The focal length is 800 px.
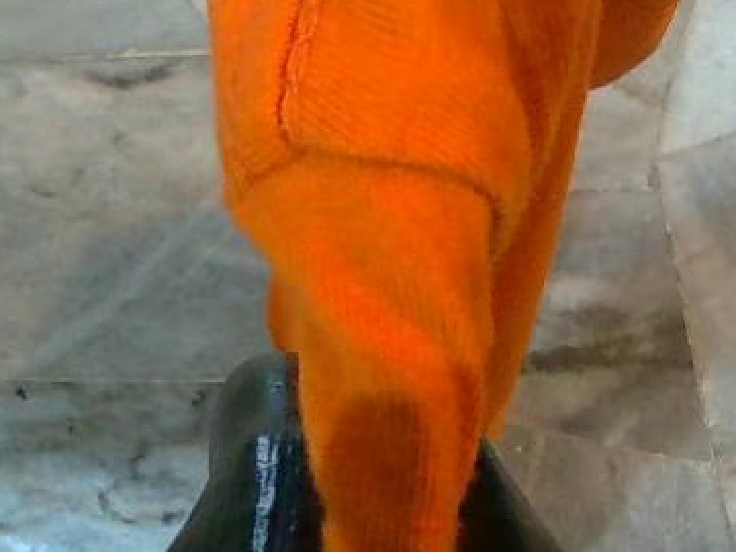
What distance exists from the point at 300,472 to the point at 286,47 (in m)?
0.036

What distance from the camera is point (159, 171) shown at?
71.4 centimetres

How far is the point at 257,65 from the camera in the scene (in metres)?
0.072

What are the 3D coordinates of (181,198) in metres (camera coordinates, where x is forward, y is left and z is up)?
(0.707, 0.170, 0.069)

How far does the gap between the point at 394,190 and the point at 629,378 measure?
653mm

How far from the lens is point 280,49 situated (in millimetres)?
70

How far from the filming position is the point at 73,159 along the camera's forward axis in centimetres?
71.8

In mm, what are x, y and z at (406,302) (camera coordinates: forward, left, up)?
(59, -3, -2)

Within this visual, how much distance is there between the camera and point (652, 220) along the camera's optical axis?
708mm

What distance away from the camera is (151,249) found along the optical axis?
27.37 inches

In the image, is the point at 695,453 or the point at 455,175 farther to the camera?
the point at 695,453

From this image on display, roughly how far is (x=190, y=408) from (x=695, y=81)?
52.8 centimetres

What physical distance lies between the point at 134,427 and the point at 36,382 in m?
0.099

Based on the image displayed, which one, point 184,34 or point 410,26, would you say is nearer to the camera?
point 410,26

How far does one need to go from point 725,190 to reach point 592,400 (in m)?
0.218

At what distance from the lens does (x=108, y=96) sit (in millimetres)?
733

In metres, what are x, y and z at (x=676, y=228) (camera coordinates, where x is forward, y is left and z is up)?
(0.706, -0.261, 0.039)

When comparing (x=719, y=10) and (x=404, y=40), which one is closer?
(x=404, y=40)

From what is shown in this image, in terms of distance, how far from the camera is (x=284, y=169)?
67 mm

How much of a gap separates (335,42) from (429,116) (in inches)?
0.42

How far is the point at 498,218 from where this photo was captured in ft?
0.229
